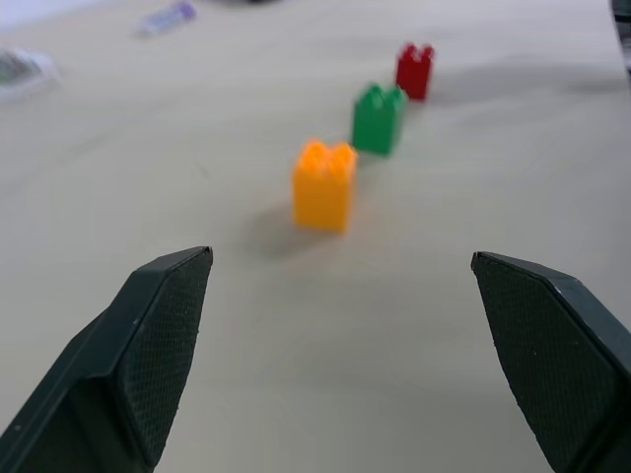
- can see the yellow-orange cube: Yep
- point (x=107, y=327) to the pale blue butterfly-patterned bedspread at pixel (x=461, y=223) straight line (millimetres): Not visible
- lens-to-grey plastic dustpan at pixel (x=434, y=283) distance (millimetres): Not visible
